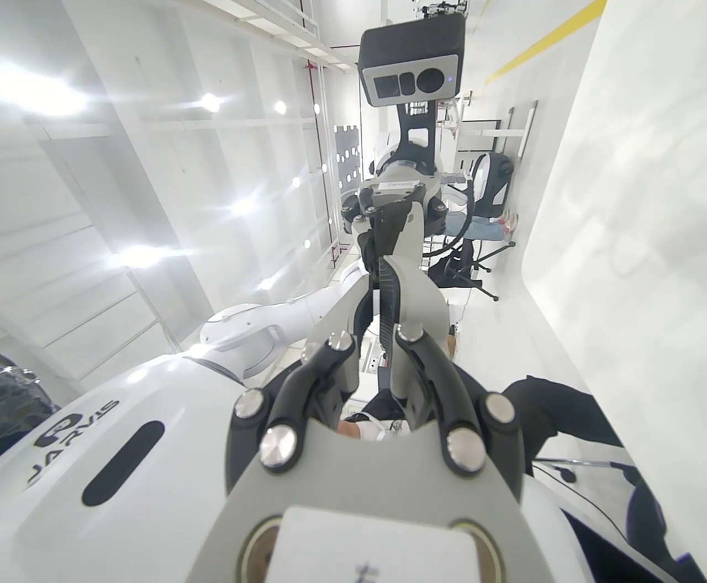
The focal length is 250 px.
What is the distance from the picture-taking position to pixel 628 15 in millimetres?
278

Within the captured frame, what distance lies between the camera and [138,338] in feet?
12.699

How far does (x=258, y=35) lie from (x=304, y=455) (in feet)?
22.125

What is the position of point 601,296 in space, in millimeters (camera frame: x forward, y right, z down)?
(278, 256, 26)

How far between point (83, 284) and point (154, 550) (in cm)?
470.4

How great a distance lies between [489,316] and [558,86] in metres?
2.109

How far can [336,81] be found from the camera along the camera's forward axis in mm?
6080

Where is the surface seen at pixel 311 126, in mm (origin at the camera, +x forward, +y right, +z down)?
(6061, -1574, -3630)

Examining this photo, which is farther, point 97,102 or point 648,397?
point 97,102

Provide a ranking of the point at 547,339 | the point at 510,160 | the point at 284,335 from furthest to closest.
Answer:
the point at 510,160 → the point at 547,339 → the point at 284,335

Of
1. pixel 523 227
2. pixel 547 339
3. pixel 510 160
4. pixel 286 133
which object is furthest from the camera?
pixel 286 133

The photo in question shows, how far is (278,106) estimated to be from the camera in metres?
5.241

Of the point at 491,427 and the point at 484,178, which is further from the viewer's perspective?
the point at 484,178

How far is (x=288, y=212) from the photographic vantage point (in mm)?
5558

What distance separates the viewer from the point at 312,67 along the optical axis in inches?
237.86

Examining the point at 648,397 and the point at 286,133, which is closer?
the point at 648,397

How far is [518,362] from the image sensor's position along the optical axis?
197.7 centimetres

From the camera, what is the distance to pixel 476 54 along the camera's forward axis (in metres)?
4.311

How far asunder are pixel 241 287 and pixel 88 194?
2.332 meters

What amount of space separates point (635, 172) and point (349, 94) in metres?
7.325

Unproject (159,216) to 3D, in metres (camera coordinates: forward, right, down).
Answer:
(3.671, -3.209, -0.847)

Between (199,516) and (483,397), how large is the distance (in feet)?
1.076

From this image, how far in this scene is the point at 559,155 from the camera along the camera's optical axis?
397 millimetres
